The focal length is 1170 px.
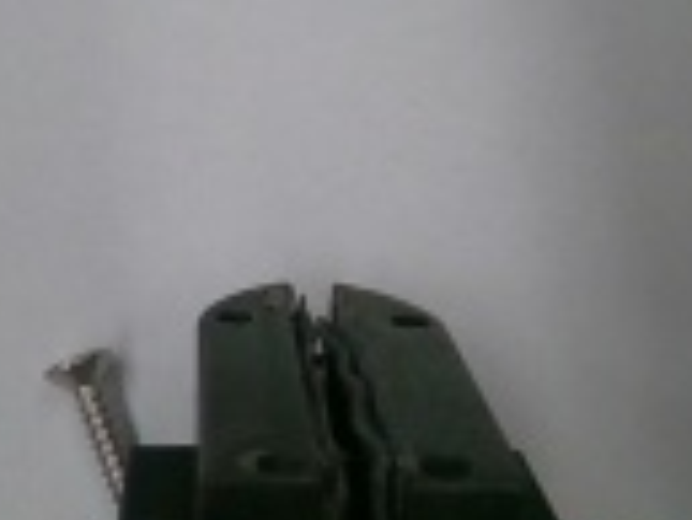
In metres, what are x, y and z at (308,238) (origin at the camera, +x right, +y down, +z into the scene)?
(-0.004, -0.002, 0.120)

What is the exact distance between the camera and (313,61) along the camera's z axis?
12.4cm

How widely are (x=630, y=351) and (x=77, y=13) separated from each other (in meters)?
0.067

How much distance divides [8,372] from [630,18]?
0.242ft

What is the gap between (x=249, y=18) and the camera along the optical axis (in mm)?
125

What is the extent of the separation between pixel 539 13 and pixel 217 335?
54 mm

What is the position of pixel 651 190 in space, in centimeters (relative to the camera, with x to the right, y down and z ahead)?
(3.0, -0.7, 12.2)

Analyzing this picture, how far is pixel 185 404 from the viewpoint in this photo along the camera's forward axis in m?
0.115

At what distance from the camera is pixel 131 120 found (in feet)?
0.401

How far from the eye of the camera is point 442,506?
0.242ft

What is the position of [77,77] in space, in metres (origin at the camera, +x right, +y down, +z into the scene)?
(-0.029, -0.020, 0.123)

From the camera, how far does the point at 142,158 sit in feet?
0.398

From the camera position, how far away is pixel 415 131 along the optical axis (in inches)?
4.83

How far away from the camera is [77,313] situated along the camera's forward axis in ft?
0.385

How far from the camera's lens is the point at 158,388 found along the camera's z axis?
0.116 m
